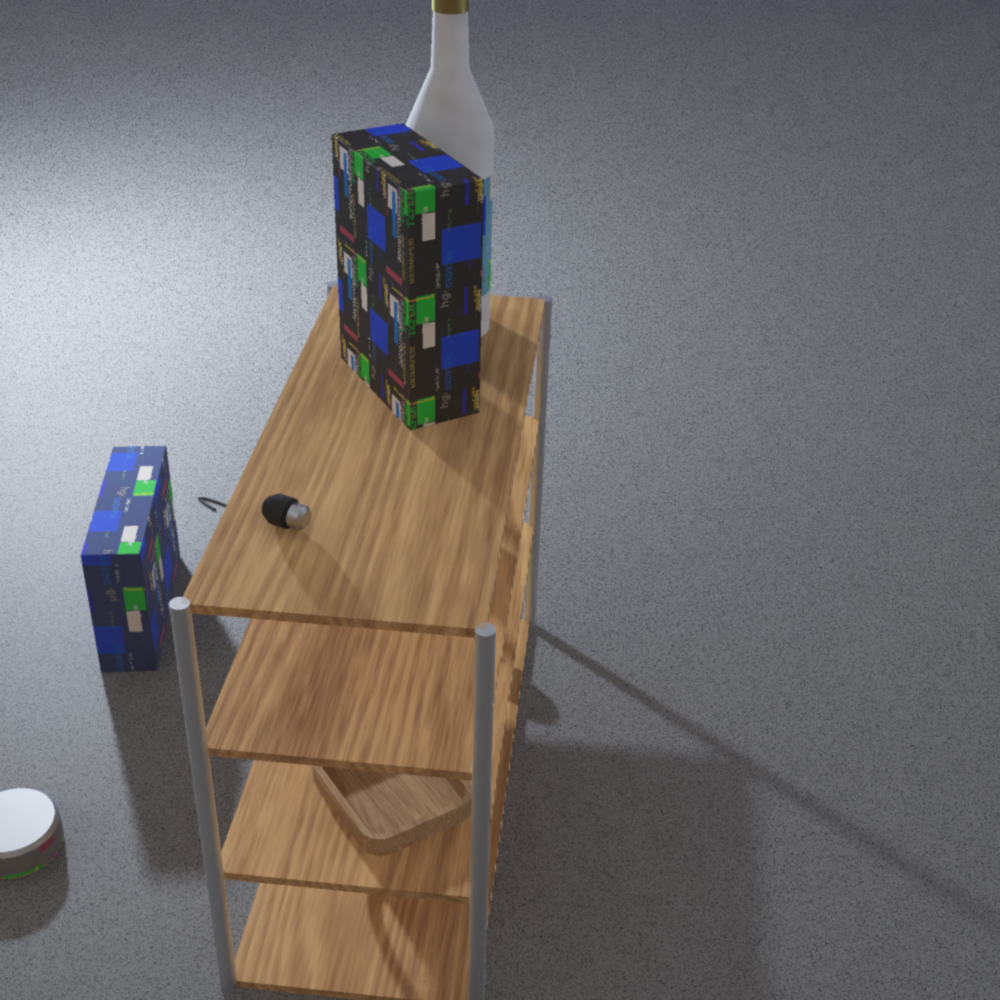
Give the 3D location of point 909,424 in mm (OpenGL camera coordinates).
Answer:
(577, 106, -1958)

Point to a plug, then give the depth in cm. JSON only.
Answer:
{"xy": [286, 512], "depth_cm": 99.6}

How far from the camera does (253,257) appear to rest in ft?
7.783

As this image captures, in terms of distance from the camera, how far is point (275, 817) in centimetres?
112.7

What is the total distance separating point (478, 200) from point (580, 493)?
30.80 inches

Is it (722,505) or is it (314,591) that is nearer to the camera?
(314,591)

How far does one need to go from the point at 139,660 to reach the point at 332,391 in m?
0.461

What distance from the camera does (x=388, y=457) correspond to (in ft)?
3.583

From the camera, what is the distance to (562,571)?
164.8cm

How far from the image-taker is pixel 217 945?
111.8 cm

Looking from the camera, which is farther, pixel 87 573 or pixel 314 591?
pixel 87 573

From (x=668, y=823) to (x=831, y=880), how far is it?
0.157 meters

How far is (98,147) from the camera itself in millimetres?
2797

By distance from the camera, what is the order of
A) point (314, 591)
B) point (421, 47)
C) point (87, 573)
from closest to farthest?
1. point (314, 591)
2. point (87, 573)
3. point (421, 47)

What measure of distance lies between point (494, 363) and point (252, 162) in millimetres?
1689

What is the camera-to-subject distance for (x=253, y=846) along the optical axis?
110.1cm

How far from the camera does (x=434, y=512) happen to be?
1030mm

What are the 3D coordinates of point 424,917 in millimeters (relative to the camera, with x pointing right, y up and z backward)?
(-66, -363, -1210)
